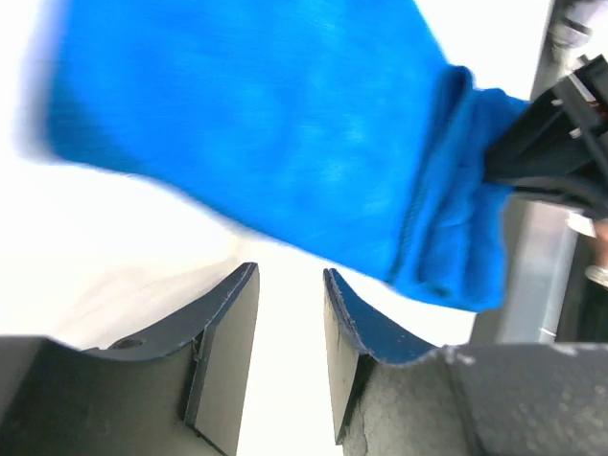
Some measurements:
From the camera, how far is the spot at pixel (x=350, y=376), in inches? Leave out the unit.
2.6
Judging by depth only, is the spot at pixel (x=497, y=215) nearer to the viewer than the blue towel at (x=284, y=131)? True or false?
false
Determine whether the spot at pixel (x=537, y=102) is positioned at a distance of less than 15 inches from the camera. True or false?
true
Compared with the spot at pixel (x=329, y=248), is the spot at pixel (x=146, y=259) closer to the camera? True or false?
true
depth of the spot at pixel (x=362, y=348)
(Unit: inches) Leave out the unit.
2.8
